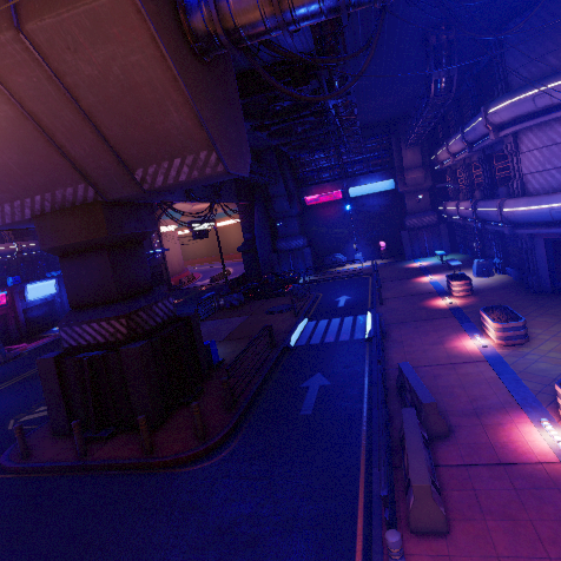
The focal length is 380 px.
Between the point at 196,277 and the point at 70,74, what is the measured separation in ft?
165

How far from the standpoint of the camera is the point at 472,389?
35.8ft

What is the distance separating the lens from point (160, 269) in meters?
48.0

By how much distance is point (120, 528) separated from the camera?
8794mm

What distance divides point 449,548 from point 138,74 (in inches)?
440

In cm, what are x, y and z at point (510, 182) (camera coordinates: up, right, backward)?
(491, 1135, -1793)

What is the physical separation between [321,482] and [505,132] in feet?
54.8

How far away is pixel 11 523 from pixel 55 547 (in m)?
2.01

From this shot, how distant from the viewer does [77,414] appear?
43.7ft

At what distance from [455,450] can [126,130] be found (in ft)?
36.7

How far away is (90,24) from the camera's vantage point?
7.68 m

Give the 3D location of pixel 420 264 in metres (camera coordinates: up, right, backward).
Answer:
(1.48, 11.65, -31.16)

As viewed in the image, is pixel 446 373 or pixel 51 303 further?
pixel 51 303

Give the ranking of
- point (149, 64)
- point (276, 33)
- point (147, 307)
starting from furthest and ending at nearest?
point (147, 307) > point (276, 33) > point (149, 64)

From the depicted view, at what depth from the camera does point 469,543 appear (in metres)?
6.45

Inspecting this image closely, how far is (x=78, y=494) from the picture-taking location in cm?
1034

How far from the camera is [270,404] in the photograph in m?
12.9

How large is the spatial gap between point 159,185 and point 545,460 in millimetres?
11650

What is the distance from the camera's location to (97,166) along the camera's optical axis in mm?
10898

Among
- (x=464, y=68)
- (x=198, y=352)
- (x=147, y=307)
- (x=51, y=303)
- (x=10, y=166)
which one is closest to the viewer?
(x=10, y=166)

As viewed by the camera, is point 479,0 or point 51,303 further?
point 51,303

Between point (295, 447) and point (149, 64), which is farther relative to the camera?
point (295, 447)

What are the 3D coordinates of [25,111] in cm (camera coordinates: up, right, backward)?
(439, -655, -943)
